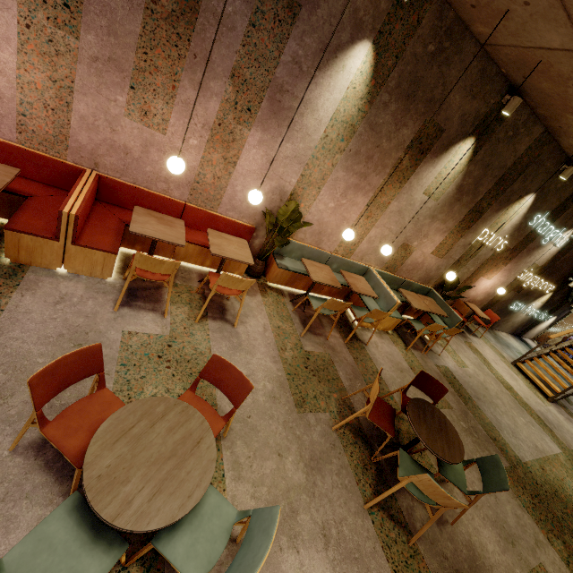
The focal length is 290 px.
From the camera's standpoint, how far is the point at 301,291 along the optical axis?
5.78 meters

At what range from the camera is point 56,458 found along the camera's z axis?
2113 mm

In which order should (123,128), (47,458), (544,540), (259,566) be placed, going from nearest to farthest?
(259,566)
(47,458)
(123,128)
(544,540)

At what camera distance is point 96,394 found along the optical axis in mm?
2143

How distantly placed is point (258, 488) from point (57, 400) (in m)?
1.89

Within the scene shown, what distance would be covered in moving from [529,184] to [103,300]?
8.33 meters

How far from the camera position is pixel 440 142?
196 inches

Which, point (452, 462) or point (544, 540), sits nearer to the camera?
point (452, 462)

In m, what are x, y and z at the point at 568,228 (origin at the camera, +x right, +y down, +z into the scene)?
(7.61, -1.56, 7.74)

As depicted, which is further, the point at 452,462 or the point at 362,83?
the point at 362,83

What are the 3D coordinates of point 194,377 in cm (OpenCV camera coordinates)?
(-101, 100, 317)

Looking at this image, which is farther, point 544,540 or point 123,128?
point 544,540

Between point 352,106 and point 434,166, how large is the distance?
2.10m

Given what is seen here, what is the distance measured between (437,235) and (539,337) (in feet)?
34.3

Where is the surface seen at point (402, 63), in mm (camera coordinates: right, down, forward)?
(1618, -3117, 3998)

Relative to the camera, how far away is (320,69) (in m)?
3.78

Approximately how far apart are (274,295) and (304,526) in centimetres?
332

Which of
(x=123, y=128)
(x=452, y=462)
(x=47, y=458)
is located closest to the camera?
(x=47, y=458)

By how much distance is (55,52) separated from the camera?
303 centimetres

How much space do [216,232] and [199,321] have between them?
1.35 m

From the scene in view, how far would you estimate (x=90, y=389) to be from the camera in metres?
2.33

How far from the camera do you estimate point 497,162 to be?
5602 millimetres

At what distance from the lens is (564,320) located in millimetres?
12125
